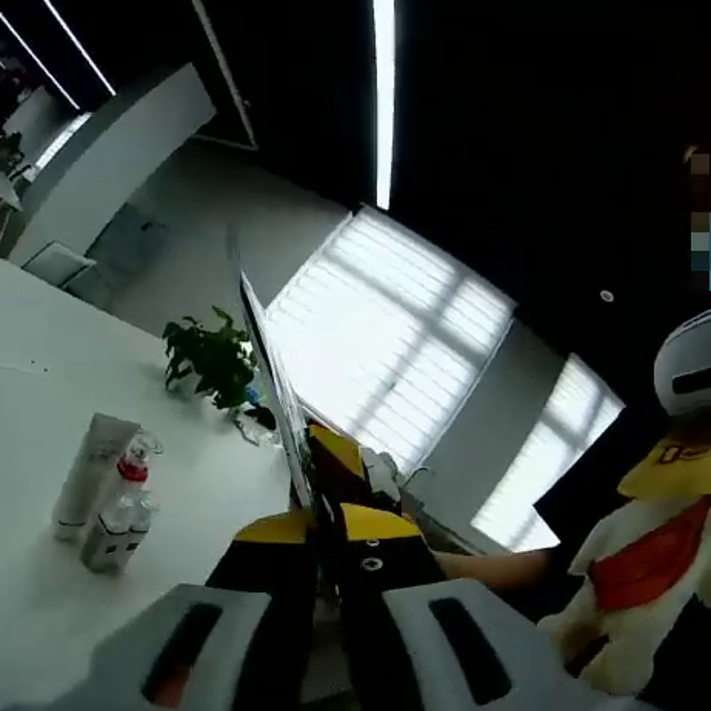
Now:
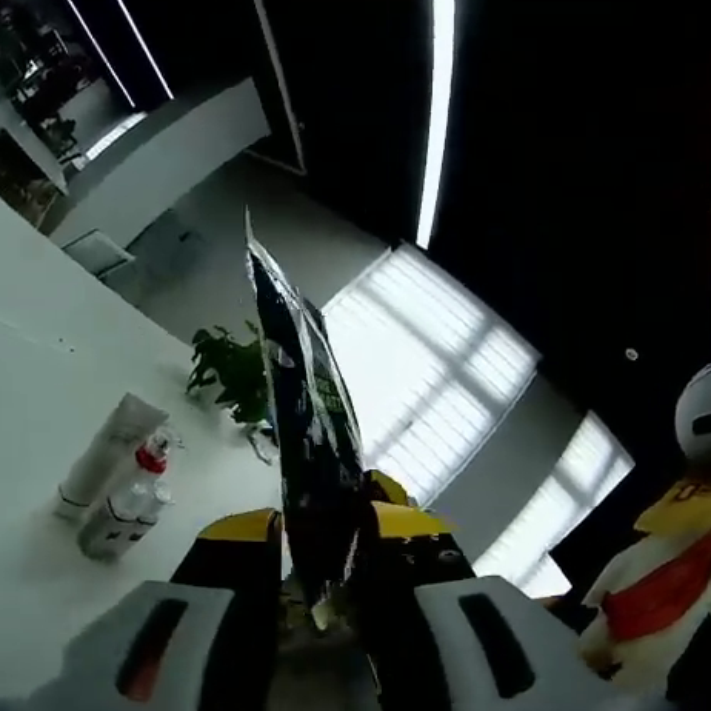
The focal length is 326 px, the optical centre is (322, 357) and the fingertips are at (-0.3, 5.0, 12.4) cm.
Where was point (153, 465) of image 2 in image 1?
[135, 474]
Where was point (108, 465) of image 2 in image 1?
[93, 483]
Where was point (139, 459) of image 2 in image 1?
[121, 471]
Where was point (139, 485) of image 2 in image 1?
[125, 498]
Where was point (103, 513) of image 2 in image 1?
[98, 529]
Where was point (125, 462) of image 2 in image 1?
[108, 477]
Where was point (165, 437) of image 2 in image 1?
[141, 447]
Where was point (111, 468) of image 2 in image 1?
[97, 485]
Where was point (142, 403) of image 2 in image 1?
[112, 419]
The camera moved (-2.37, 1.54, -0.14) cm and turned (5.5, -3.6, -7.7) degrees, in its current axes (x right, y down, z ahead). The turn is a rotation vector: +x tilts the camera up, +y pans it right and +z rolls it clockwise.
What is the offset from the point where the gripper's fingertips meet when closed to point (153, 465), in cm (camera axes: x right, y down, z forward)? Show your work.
Same point in image 1: (135, 474)
Lens distortion: too large to triangulate
Depth by eye ≈ 30.7 cm
Right of the camera ≈ -18.5 cm
Down from the camera ≈ 11.8 cm
Offset = (right, down, depth) - fingertips = (-18.5, 11.8, 30.7) - (-0.3, 5.0, 12.4) = (-18.2, 6.8, 18.3) cm
Would closing now pinch that exact spot? no
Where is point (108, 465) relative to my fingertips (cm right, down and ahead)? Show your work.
Same point in image 1: (93, 483)
Lens distortion: too large to triangulate
Depth by eye ≈ 26.3 cm
Right of the camera ≈ -21.6 cm
Down from the camera ≈ 10.9 cm
Offset = (right, down, depth) - fingertips = (-21.6, 10.9, 26.3) - (-0.3, 5.0, 12.4) = (-21.3, 5.9, 13.9) cm
Would closing now pinch that exact spot? no
